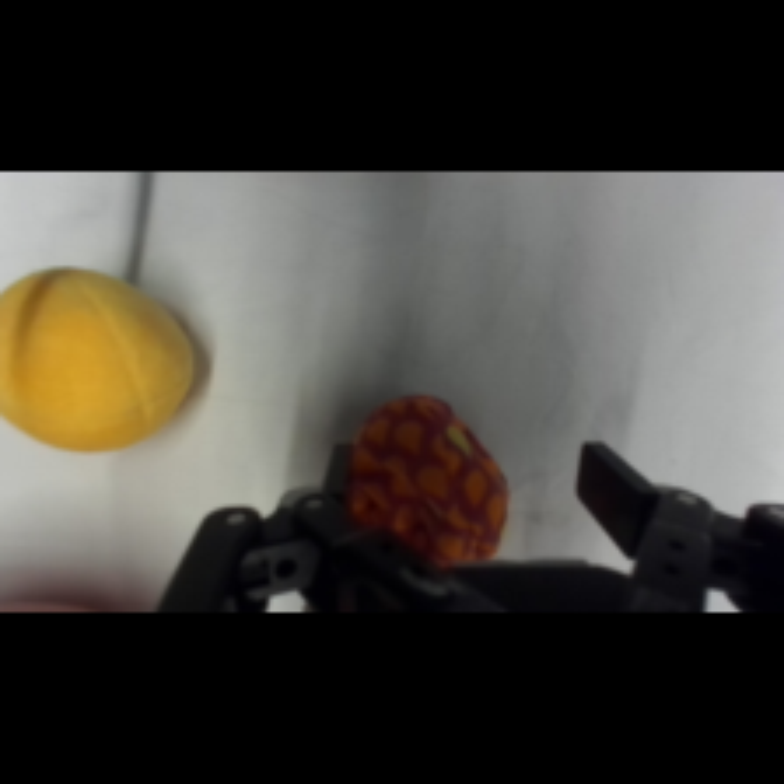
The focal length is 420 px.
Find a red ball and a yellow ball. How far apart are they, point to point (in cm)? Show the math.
Red ball: at (425, 481), depth ~ 14.8 cm
Yellow ball: at (92, 358), depth ~ 13.6 cm
Offset in the image plane ~ 11.5 cm
Depth offset = 14.8 - 13.6 = 1.2 cm
Straight-line distance = sqrt(offset in the image plane**2 + depth offset**2) = sqrt(11.5**2 + 1.2**2) = 11.6 cm
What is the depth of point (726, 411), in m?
0.204
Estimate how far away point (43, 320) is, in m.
0.133
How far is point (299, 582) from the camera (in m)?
0.104
